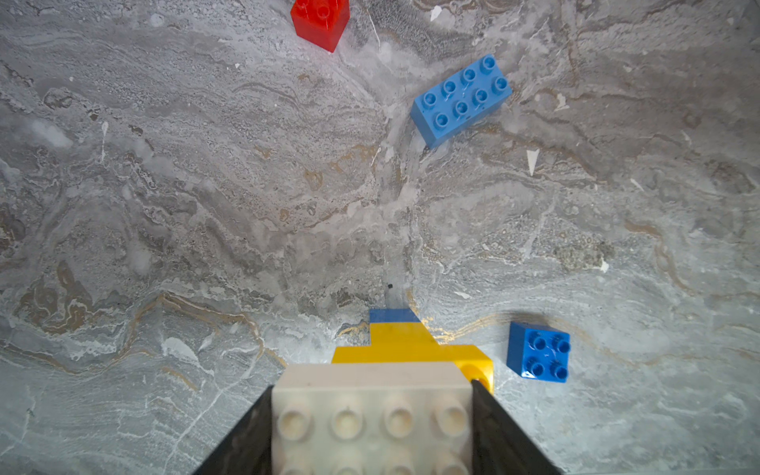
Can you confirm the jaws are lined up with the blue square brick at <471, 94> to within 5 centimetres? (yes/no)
No

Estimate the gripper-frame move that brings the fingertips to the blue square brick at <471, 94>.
Right: 6.9 centimetres, up: 9.1 centimetres, forward: 14.7 centimetres

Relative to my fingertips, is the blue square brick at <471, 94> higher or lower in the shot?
Higher

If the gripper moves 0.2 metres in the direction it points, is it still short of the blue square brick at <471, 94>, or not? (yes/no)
No

